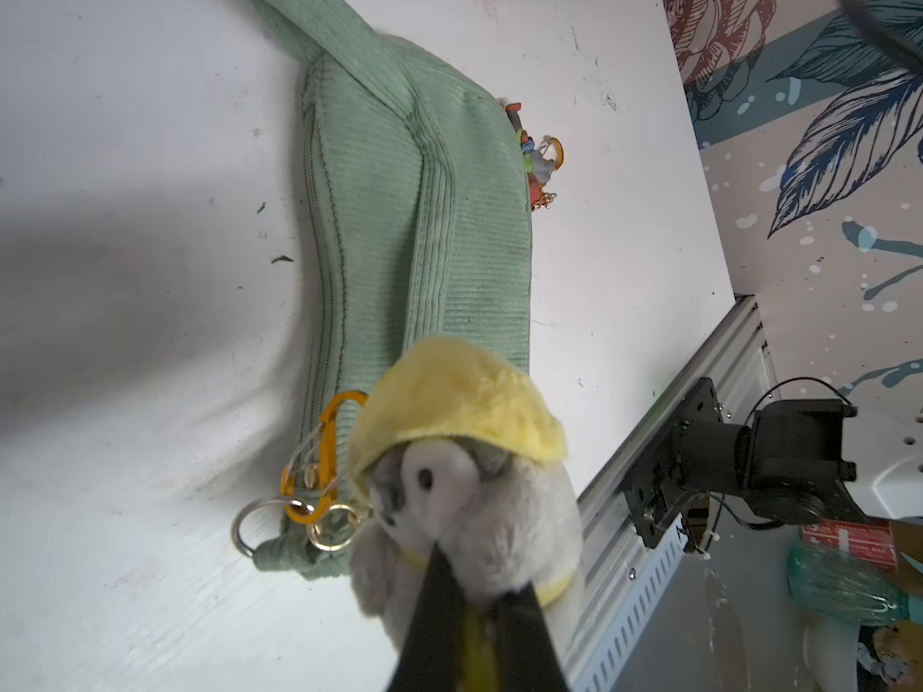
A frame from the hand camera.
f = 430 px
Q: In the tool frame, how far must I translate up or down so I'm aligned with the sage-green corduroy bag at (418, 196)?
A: Up: 1.4 inches
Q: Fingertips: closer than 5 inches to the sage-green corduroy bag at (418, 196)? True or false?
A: False
